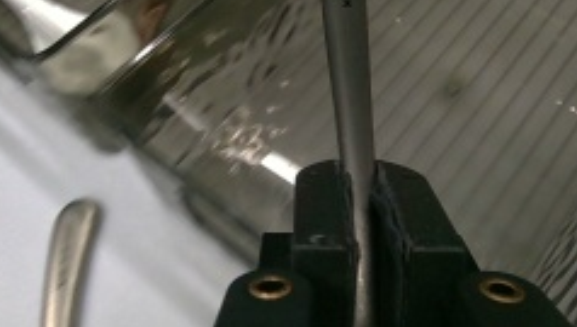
Prompt: Find the distance between the surface at 461,10 and the surface at 260,299. A rough figure will do.
Response: Approx. 25 centimetres.

Prompt: The surface at 386,1 is how far from the surface at 69,226? A rough figure will do.
Response: Approx. 19 centimetres.

Prompt: Which is nearest the camera out of the surface at 260,299 and the surface at 517,262?
Response: The surface at 260,299.

Prompt: From this vantage point, how far off is the surface at 69,226? A rough figure will do.
Response: Approx. 23 centimetres.

Prompt: ok so the surface at 566,267 and the surface at 386,1, which one is further away from the camera in this shot
Response: The surface at 386,1.

Prompt: Depth estimate for the surface at 546,88, please. A rough figure will do.
Response: Approx. 25 centimetres.

